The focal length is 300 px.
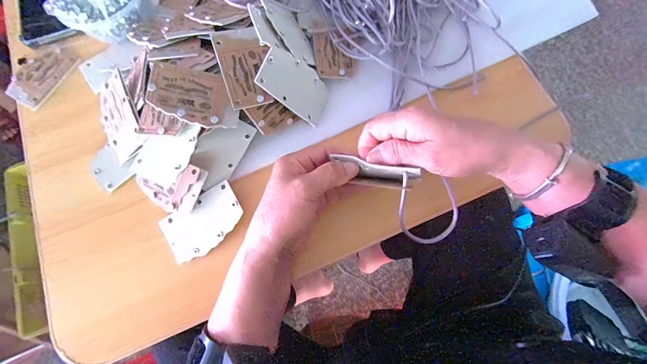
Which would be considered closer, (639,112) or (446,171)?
(446,171)

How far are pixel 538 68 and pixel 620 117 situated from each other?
1.123 feet

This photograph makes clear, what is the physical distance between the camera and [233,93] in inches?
11.90

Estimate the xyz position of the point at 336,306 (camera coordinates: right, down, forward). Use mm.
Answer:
(40, 398, 959)

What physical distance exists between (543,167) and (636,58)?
1603 mm

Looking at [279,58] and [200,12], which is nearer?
[279,58]

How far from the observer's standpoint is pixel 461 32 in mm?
370

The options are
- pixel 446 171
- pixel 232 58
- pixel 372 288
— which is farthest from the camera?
pixel 372 288

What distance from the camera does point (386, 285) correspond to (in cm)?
96.4

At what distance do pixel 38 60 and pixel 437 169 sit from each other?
50.6 cm

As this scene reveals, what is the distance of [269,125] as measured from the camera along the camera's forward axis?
32.7cm

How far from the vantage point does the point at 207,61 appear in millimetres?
310

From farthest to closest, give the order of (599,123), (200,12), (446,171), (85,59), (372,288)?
(599,123) → (372,288) → (85,59) → (200,12) → (446,171)

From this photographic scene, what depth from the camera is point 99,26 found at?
14.13 inches

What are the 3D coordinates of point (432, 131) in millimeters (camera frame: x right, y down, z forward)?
(88, -41, 241)

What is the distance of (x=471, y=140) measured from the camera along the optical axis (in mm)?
235

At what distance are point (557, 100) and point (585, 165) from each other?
123.4 centimetres

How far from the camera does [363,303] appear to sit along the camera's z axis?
963 mm

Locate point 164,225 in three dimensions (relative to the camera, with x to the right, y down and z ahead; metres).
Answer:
(-0.170, 0.046, 0.320)

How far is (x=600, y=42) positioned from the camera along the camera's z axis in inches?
49.18

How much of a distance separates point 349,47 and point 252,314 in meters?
0.305

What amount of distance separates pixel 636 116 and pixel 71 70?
168.2cm

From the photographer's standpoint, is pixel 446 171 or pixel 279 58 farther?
pixel 279 58
